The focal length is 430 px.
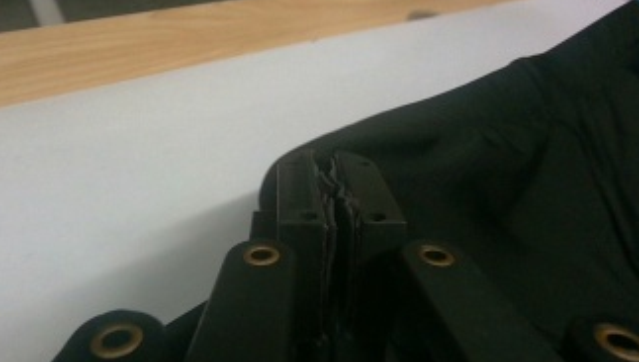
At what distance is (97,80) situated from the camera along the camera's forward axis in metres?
0.252

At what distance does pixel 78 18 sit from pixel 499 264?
1.456 meters

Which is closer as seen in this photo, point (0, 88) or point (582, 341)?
point (582, 341)

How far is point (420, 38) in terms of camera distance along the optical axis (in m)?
0.330

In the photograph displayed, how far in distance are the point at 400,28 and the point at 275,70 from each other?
12.3 centimetres

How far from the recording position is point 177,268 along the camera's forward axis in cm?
16.7

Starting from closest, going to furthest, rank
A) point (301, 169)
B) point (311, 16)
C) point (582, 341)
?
1. point (582, 341)
2. point (301, 169)
3. point (311, 16)

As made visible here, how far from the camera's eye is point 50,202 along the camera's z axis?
0.171 metres

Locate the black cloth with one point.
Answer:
(554, 175)

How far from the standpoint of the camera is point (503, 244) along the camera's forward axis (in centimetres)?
20.9

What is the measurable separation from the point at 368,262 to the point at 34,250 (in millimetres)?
141

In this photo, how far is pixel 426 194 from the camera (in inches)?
8.23

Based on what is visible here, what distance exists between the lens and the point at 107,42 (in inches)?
10.96

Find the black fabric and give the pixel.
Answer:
[440, 163]

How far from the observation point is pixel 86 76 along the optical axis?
251 millimetres

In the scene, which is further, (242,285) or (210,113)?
(210,113)

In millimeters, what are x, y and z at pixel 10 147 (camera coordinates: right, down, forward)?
(-140, -15, 183)

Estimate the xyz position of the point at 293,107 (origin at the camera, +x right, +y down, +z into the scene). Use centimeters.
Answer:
(-1.5, -4.2, 24.5)

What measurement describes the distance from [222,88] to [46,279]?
13.6cm
